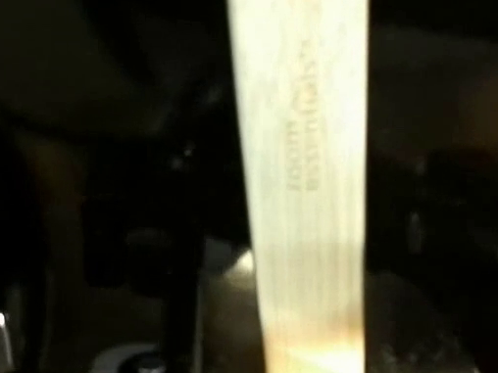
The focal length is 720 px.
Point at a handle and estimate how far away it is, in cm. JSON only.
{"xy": [306, 144], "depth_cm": 14.5}
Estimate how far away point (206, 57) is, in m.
0.14
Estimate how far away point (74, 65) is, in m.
0.14
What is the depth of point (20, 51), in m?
0.14
